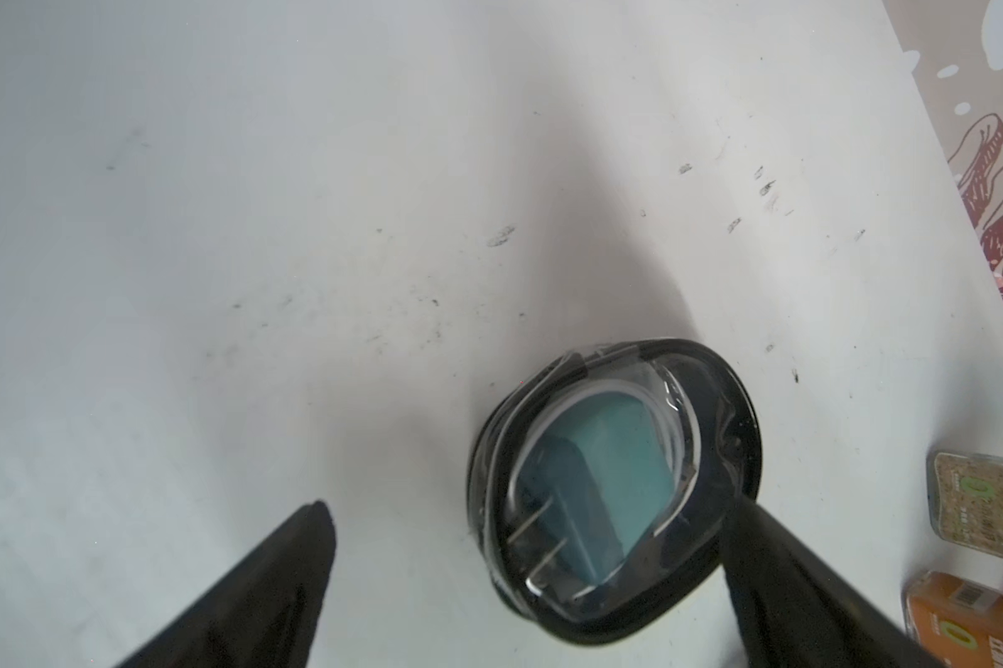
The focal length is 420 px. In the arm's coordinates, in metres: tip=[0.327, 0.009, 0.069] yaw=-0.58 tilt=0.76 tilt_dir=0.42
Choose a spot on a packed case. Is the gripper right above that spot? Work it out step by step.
Packed case: at (617, 487)
Spot straight below the gripper: (481, 488)
Error right in the picture ≈ 0.045 m
Error up in the picture ≈ -0.004 m
Picture right, in the arm's axes = (cos(yaw), sin(yaw)) = (cos(-0.58), sin(-0.58)) = (0.836, -0.548)
Picture up, in the arm's axes = (-sin(yaw), cos(yaw)) = (0.548, 0.836)
Move = error right × picture right + error up × picture up = 0.045 × (0.836, -0.548) + (-0.004) × (0.548, 0.836) = (0.035, -0.028) m
Goal = tip + move = (0.327, 0.009) + (0.035, -0.028) = (0.362, -0.019) m
Length of the move = √(0.035² + (-0.028)²) = 0.045 m
Lined up (within 0.02 m)? 0.045 ≥ 0.02, so no
